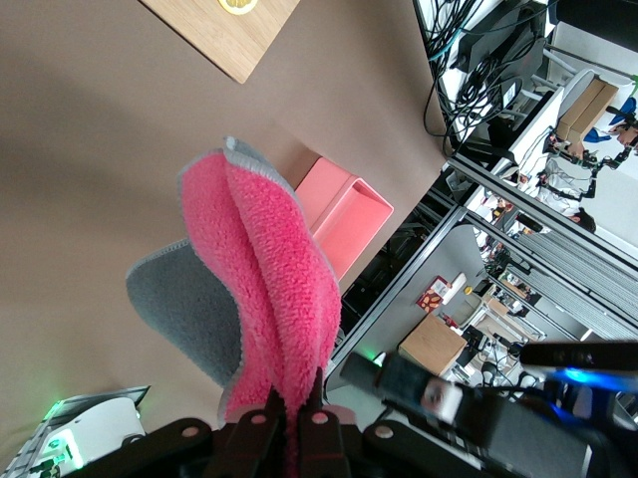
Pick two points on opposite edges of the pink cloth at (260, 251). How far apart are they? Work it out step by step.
Actual span ≈ 10.8 cm
Opposite edges: (240, 154), (295, 417)
Apparent span = √((295 − 240)² + (417 − 154)²) = 269 px
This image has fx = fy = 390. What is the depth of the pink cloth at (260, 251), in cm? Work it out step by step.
Distance from the camera = focal length × actual span / apparent span = 390 × 10.8 / 269 = 15.7 cm
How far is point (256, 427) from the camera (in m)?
0.113
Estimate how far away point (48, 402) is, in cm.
64.8
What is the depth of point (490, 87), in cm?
103.7
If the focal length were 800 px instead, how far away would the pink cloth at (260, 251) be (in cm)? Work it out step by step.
Distance from the camera = focal length × actual span / apparent span = 800 × 10.8 / 269 = 32.1 cm
